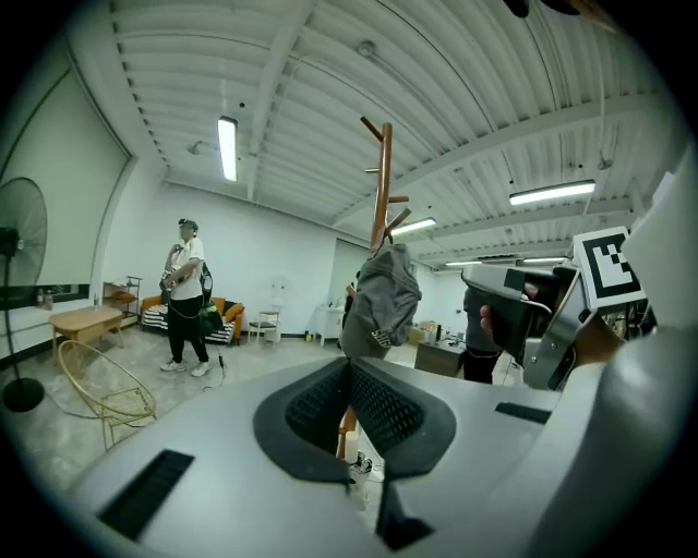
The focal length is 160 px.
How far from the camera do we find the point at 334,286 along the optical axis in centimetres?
557.0

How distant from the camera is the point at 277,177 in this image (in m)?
3.220

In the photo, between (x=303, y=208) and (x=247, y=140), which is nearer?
(x=247, y=140)

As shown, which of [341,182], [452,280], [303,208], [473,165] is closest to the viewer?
[473,165]

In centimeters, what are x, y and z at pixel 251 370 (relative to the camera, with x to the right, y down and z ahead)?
(-174.2, 162.8, 244.0)

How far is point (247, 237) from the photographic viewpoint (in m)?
4.056

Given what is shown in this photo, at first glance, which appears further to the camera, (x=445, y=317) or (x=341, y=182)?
(x=445, y=317)

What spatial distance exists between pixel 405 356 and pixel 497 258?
5.420 metres

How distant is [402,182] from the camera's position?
2741 mm

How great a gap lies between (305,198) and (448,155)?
347.8 cm

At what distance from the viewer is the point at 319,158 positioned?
8.676 feet

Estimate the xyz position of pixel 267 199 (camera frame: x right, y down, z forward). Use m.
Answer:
(-2.273, -2.173, 4.036)

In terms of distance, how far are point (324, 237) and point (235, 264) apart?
9.278ft

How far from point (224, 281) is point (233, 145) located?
10.916 ft

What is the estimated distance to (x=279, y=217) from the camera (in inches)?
177.54

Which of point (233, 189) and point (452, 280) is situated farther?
point (452, 280)

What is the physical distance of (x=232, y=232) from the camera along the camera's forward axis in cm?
384.4

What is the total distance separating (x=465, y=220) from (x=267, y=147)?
4981 millimetres

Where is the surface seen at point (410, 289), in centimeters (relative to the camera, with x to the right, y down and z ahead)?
(13.3, 2.5, 34.9)

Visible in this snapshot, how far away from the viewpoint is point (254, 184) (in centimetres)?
335.8

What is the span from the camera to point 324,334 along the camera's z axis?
4.676 m

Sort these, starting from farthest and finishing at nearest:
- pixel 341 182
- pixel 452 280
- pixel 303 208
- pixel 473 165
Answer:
pixel 452 280 → pixel 303 208 → pixel 341 182 → pixel 473 165

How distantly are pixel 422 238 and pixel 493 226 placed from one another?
2.189m
